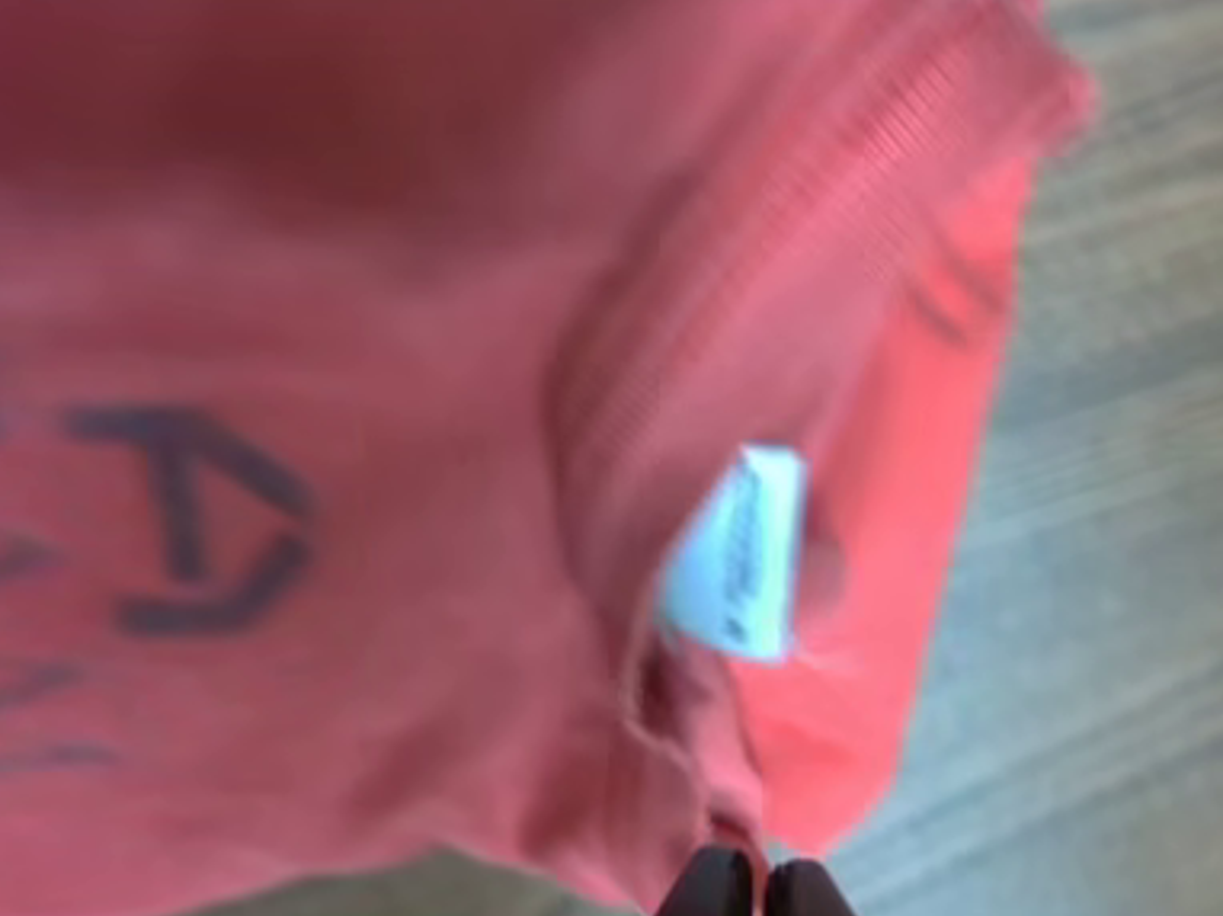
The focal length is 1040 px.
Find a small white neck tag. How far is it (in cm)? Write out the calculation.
Position in the image: (731, 581)
Edges: (679, 545), (796, 557)
Span in the image = sqrt((796 - 679)^2 + (557 - 545)^2) = 118 px
Physical span: about 1.7 cm
Depth = focal length * physical span / span in the image = 1040 * 1.7 / 118 = 15.0 cm
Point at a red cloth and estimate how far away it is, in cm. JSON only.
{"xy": [302, 273], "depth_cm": 12.9}
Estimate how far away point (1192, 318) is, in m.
0.211
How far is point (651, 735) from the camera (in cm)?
17.3
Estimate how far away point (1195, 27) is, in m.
0.183
